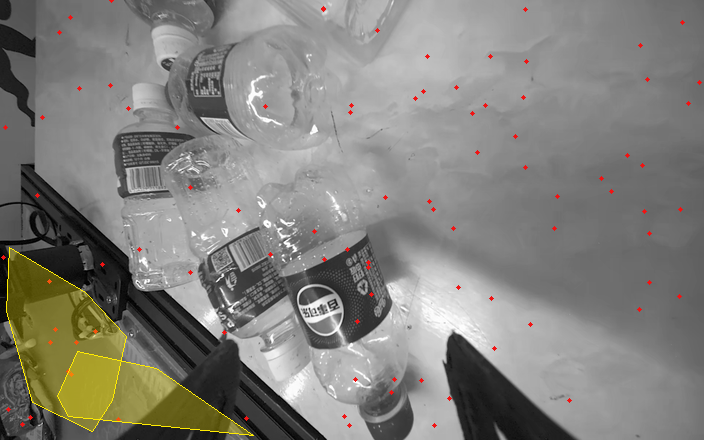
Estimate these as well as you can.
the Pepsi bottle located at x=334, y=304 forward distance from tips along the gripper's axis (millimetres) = 29
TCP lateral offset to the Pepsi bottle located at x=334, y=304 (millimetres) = left 2
